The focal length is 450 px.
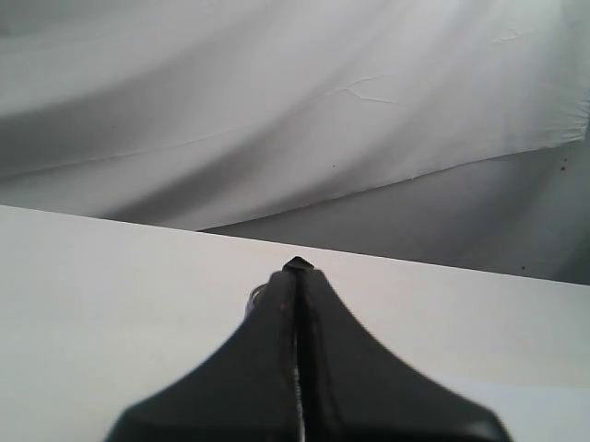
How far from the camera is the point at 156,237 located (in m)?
0.651

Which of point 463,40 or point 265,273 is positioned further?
point 463,40

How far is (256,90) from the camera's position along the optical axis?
86.8 centimetres

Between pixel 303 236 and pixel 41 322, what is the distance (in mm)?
632

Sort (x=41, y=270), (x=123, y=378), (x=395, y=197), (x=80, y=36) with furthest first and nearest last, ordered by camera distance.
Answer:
(x=395, y=197) → (x=80, y=36) → (x=41, y=270) → (x=123, y=378)

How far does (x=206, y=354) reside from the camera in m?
0.444

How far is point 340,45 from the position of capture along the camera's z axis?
85.3cm

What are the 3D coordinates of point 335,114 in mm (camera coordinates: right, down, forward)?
(83, -171, 904)

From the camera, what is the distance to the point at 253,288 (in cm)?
56.4

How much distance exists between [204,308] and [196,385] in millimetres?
463

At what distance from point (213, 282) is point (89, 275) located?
0.467 ft

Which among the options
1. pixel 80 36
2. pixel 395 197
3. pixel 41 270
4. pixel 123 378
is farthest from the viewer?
pixel 395 197

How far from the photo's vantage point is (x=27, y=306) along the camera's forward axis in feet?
1.540

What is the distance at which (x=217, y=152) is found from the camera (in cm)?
90.4

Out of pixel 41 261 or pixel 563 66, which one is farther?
pixel 563 66

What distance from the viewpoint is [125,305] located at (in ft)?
1.620

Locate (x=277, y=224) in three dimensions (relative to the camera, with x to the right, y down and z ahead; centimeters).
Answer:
(-3.6, 5.2, 99.8)

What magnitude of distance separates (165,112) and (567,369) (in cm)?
74.7

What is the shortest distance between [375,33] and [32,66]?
62.5cm

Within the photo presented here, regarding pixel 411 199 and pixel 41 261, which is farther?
pixel 411 199

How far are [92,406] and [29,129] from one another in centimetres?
66.0

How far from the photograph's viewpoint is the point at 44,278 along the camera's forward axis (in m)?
0.518

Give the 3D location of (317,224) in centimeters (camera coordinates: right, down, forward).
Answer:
(5.4, 5.3, 101.0)
